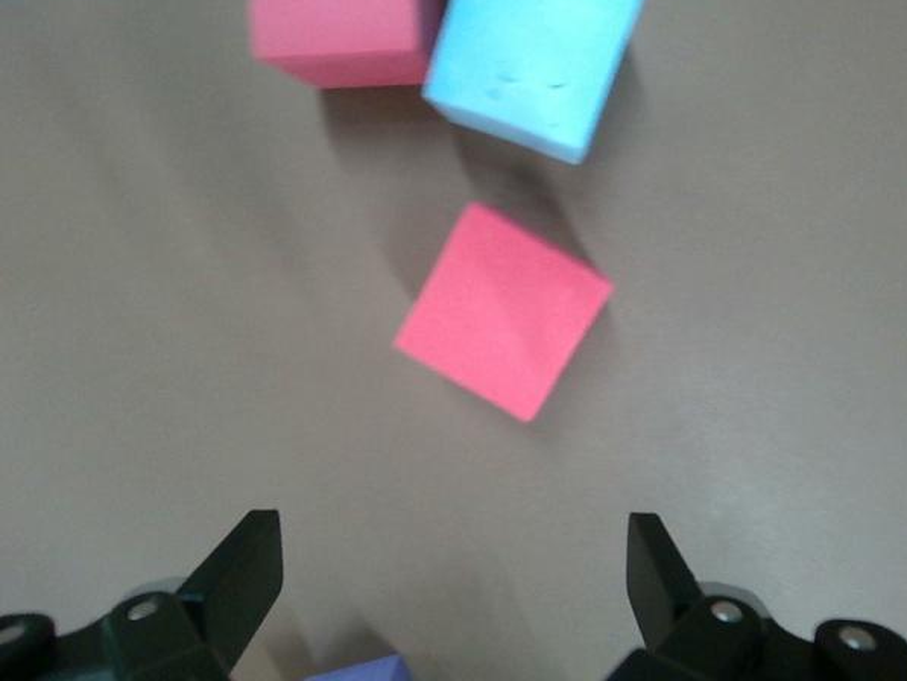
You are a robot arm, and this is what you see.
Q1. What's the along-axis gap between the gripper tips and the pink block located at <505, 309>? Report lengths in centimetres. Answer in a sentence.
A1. In the gripper's forward direction, the gap from the tips to the pink block located at <505, 309> measures 6 cm.

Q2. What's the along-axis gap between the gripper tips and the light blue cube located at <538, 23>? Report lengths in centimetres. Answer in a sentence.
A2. In the gripper's forward direction, the gap from the tips to the light blue cube located at <538, 23> measures 5 cm.

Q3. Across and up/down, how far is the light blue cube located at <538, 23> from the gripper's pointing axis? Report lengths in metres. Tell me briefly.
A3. It's 0.03 m to the right and 0.16 m up.

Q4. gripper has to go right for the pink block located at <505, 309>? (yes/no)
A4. yes

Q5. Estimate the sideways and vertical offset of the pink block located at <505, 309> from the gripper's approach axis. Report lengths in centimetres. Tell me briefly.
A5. You'd move 2 cm to the right and 6 cm up.

